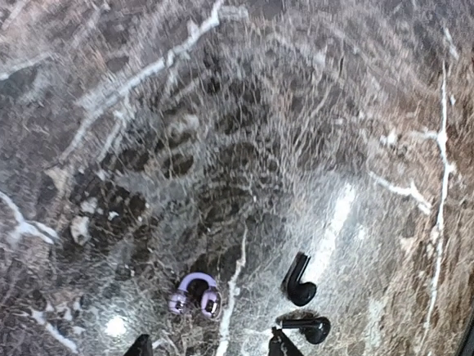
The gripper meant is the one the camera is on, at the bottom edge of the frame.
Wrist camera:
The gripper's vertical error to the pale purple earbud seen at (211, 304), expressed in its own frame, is 1.1 in down.
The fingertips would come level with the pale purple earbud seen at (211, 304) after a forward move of 1.9 in.
